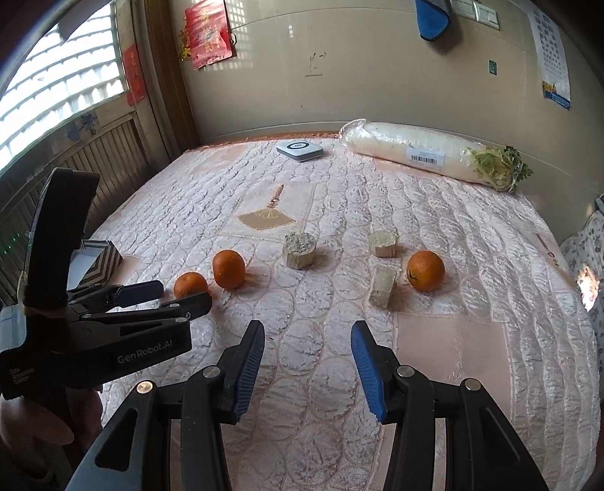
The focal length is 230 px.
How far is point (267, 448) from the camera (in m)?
0.111
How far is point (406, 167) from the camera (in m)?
0.331
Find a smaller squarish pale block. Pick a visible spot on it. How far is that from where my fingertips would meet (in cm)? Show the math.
Where the fingertips would meet: pixel (305, 332), depth ~ 12.9 cm
Smaller squarish pale block: pixel (298, 246), depth ~ 20.5 cm
Ahead = object depth - fingertip depth = 20.5 - 12.9 = 7.6 cm
Right of the fingertips ~ -0.5 cm
Down from the fingertips ~ -5.6 cm
Total distance = sqrt(ahead**2 + right**2 + down**2) = sqrt(7.6**2 + (-0.5)**2 + (-5.6)**2) = 9.5 cm
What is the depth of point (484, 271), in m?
0.177
